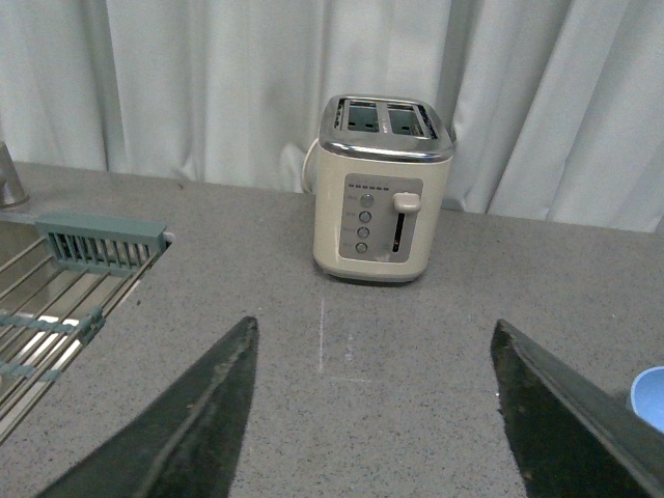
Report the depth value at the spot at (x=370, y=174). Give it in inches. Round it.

17 inches

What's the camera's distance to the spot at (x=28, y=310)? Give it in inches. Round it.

21 inches

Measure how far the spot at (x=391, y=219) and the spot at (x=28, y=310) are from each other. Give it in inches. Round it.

19 inches

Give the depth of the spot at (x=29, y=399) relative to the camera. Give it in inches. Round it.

16 inches

